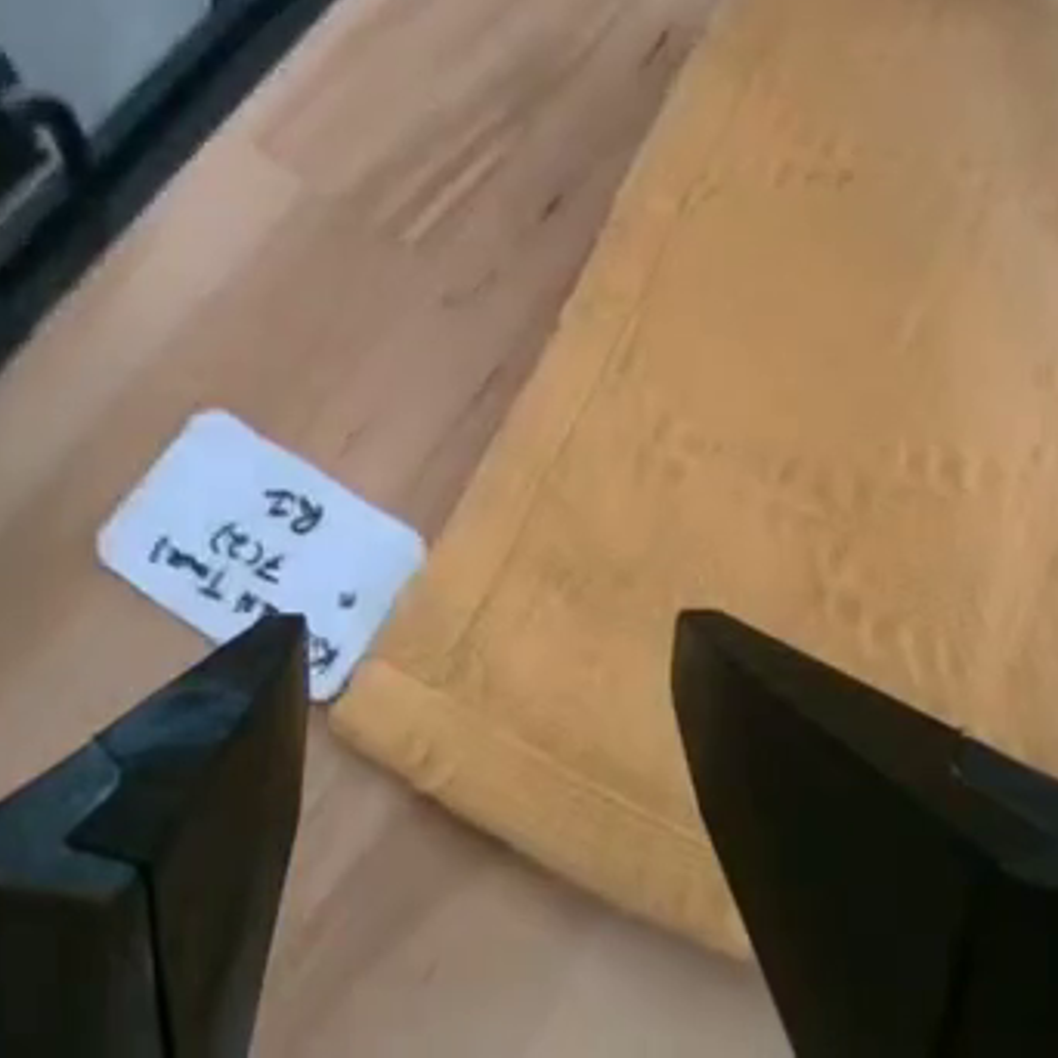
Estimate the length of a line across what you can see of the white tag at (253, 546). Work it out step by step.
True size ≈ 5.1 cm
Edges: (146, 479), (378, 626)
Size in pixels = √((378 − 146)² + (626 − 479)²) = 275 px
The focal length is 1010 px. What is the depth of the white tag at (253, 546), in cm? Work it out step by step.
Depth = focal length × true size / size in pixels = 1010 × 5.1 / 275 = 18.7 cm
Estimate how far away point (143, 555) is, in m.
0.180
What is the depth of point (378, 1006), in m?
0.160
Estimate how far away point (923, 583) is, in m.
0.183
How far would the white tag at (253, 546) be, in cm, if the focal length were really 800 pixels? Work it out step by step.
Depth = focal length × true size / size in pixels = 800 × 5.1 / 275 = 14.8 cm
